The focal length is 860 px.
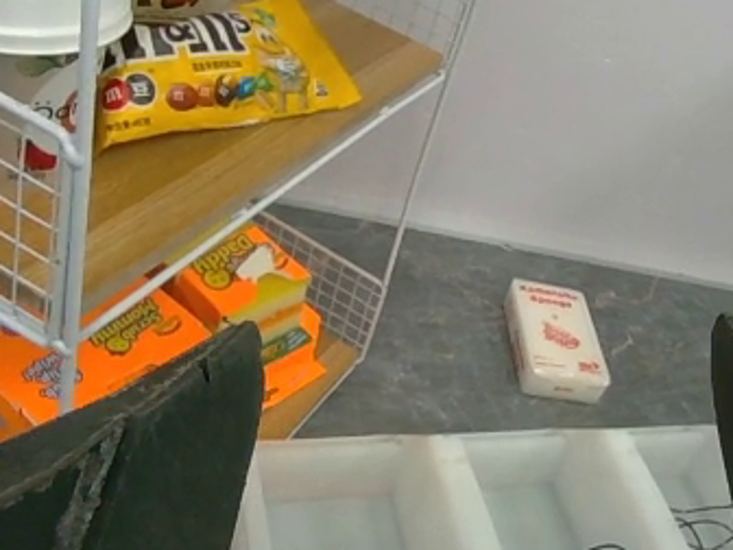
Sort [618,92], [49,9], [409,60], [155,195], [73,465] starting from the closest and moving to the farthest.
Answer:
1. [73,465]
2. [49,9]
3. [155,195]
4. [409,60]
5. [618,92]

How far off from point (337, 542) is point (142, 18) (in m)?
0.314

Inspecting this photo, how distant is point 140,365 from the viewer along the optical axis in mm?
446

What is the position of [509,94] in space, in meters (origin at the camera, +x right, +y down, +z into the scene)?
(0.128, -0.161, 0.748)

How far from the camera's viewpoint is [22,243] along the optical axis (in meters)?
0.296

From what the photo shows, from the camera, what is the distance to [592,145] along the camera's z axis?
2.565 feet

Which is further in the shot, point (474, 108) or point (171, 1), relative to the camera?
point (474, 108)

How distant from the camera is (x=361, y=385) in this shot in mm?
633

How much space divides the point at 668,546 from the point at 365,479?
0.186 meters

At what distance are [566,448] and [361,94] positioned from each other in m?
0.293

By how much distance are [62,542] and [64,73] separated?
23.1 centimetres

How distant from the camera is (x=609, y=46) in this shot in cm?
72.0

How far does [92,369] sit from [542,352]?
35.4cm

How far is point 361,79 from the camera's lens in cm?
44.0

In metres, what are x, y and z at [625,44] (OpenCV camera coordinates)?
(0.226, -0.202, 0.718)

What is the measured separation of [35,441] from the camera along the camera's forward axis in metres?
0.102

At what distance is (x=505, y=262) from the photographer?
795 millimetres

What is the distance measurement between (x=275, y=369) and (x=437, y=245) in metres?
0.257

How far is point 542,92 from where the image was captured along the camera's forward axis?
2.452 feet

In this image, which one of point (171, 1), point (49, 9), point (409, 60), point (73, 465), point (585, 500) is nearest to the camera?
point (73, 465)

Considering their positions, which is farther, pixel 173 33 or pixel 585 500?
pixel 585 500

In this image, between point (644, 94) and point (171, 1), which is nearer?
point (171, 1)

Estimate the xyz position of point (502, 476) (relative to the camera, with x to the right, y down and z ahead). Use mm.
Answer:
(92, 135, 573)
